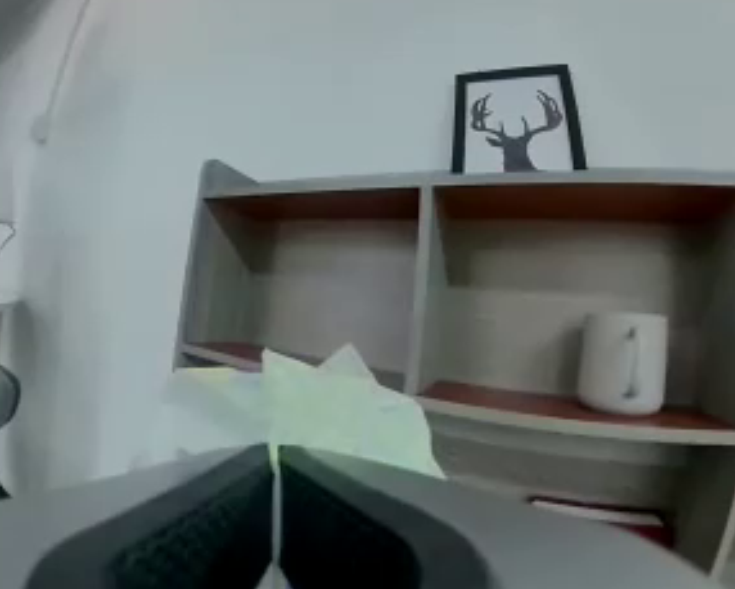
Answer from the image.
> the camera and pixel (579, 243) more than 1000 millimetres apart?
no
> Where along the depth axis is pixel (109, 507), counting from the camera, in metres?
0.059 metres or so.
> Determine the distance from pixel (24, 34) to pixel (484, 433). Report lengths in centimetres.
Somewhere around 260.8 centimetres.
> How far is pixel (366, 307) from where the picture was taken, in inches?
Roughly 20.9 inches from the viewpoint.
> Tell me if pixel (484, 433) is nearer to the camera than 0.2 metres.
no
